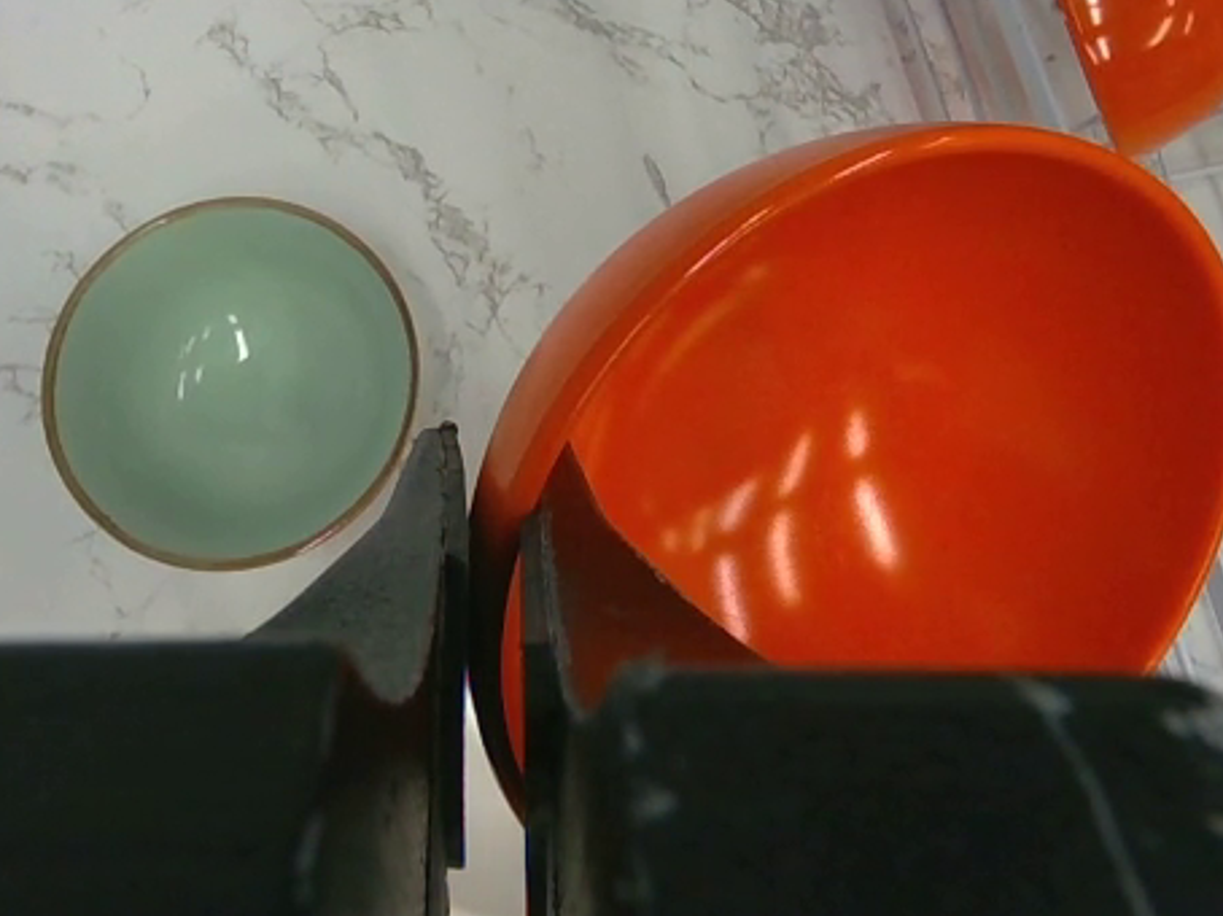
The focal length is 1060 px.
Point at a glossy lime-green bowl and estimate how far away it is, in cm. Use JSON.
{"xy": [233, 367], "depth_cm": 37.5}
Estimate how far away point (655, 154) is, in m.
0.42
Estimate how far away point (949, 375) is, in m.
0.17
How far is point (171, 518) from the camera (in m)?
0.34
